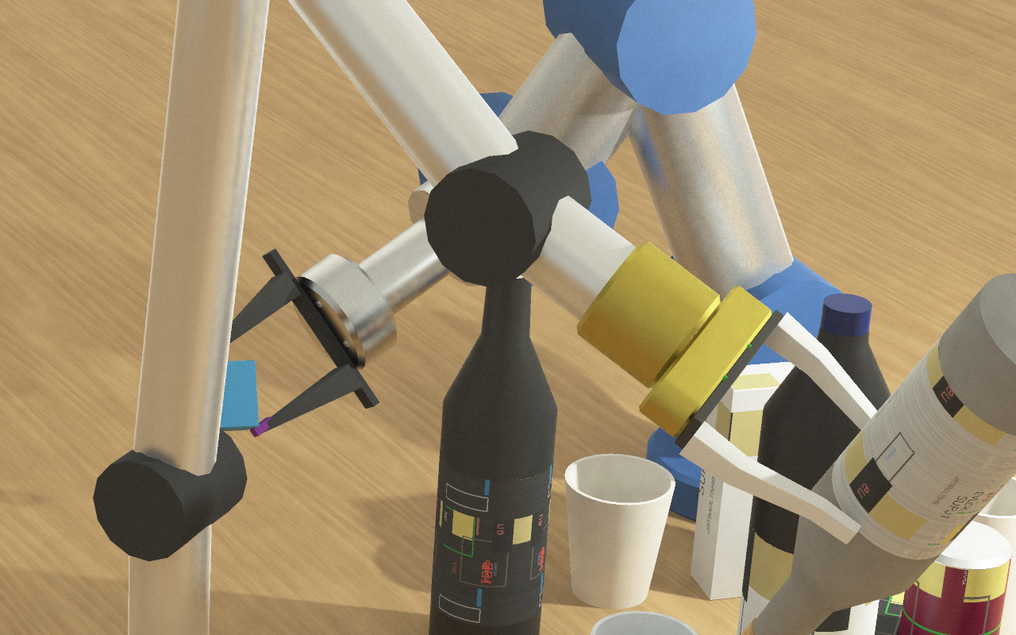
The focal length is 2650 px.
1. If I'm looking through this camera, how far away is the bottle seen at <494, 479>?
From the viewpoint of this photo, the bottle seen at <494, 479> is 6 ft away.
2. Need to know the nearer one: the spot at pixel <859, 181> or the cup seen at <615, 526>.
In the comparison between the spot at pixel <859, 181> and the cup seen at <615, 526>, the closer to the camera is the cup seen at <615, 526>.
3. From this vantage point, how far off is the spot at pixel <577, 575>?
Looking through the camera, the spot at pixel <577, 575> is about 6 ft away.
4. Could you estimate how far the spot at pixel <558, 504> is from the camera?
The range from the camera to the spot at pixel <558, 504> is 7 ft.
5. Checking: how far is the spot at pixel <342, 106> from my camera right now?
Measured from the camera, the spot at pixel <342, 106> is 9 ft away.
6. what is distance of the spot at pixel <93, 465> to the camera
The range from the camera to the spot at pixel <93, 465> is 7 ft.
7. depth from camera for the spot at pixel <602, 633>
The spot at pixel <602, 633> appears at a camera distance of 6 ft.
